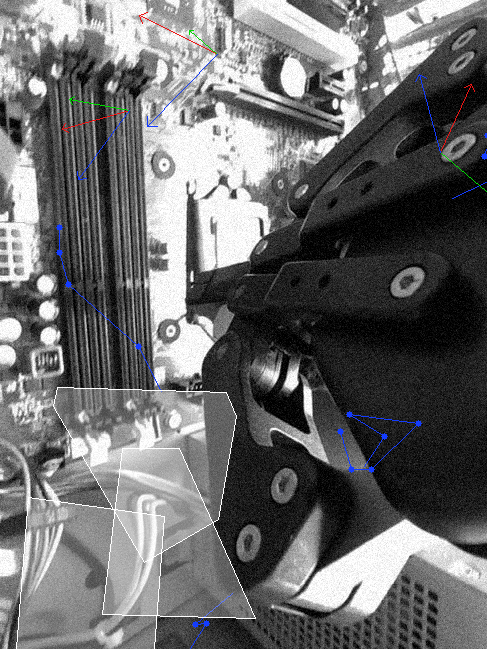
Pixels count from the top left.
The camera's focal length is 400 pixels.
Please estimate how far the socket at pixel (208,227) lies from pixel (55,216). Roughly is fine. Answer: about 7 centimetres
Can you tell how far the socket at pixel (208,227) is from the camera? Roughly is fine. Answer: about 19 centimetres
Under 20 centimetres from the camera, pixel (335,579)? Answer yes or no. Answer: yes
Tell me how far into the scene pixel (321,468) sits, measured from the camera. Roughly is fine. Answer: about 7 centimetres
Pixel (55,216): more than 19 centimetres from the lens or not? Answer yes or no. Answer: no
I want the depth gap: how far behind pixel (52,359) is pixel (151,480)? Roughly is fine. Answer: about 3 centimetres
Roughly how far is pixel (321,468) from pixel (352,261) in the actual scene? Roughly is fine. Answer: about 4 centimetres
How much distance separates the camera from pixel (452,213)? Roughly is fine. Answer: about 7 centimetres
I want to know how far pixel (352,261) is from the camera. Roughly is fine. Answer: about 8 centimetres
